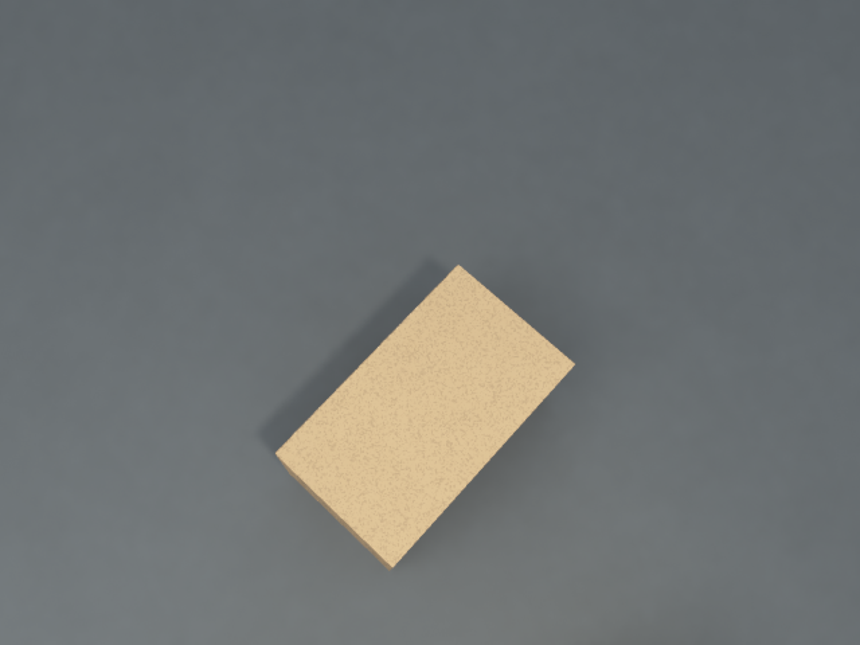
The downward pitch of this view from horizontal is 72°.
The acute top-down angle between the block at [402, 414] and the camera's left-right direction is 48°.
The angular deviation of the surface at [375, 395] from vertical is 90°.
